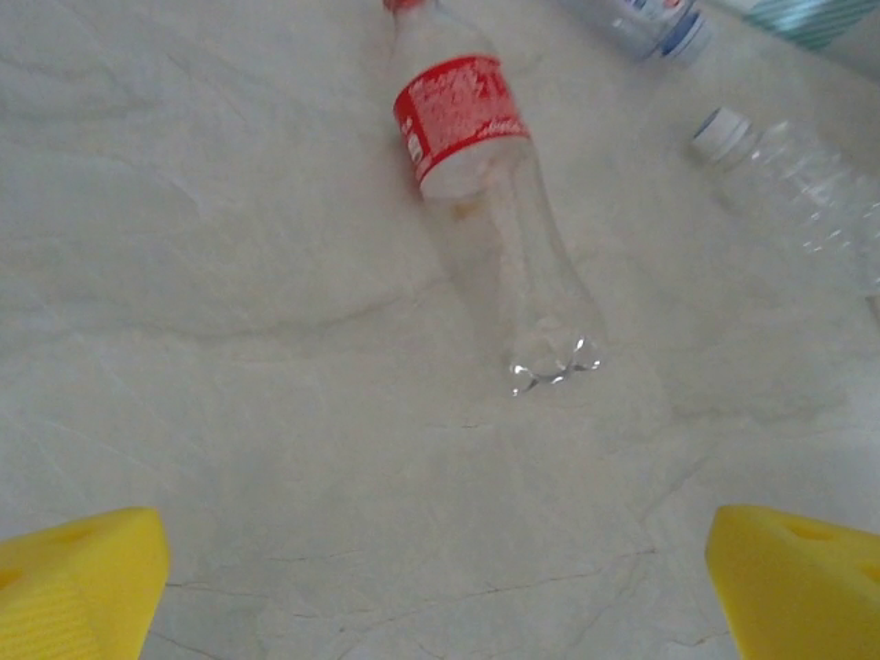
If I tell a helper to swap the blue label at (681, 35) with the red label at (461, 110), in which direction would they carry the blue label at (681, 35) across the image, left or right? Return JSON.
Answer: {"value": "left"}
Would it be wrong to say the white cap at (722, 135) is in the right half of the picture? Return JSON.
Answer: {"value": "no"}
Turning the camera which way, left or right, would fail to move the blue label at (681, 35) toward the centre of the frame? Return JSON.
Answer: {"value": "left"}
From the camera's view, which side of the gripper, right or left, is opposite the side the white cap at (722, 135) is on? Return JSON.
Answer: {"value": "left"}
